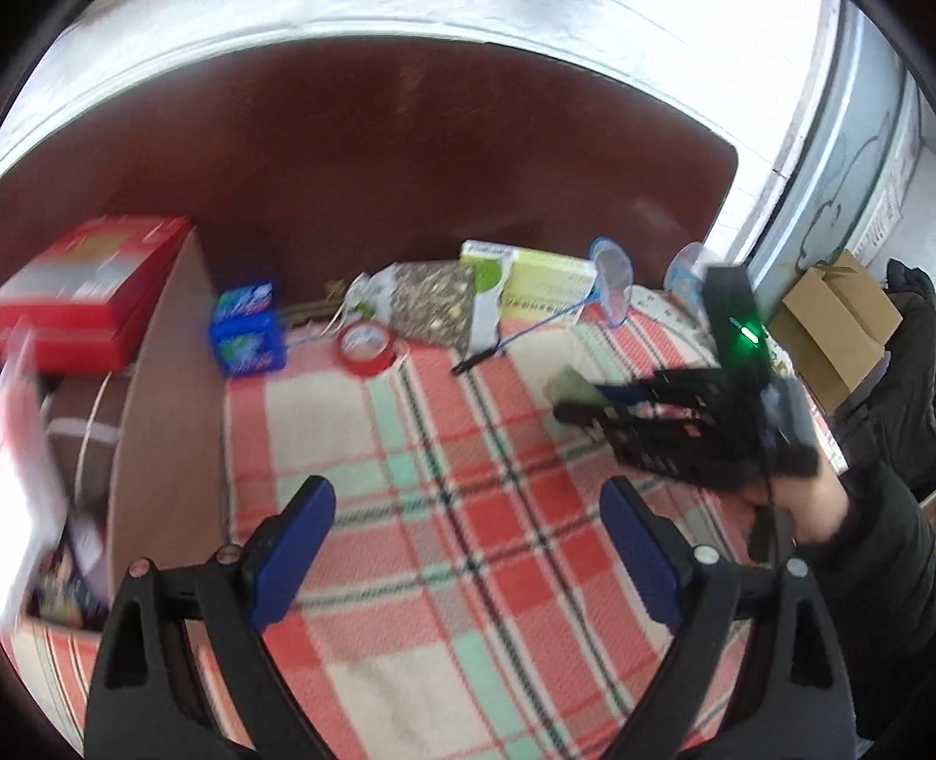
[request] Should the operator aim the camera further left or right to push the blue pack out of the frame sooner?
a) left
b) right
[reply] b
[request] Moving the blue pack which way, left or right, would make it more off-centre in the picture?
a) right
b) left
[reply] b
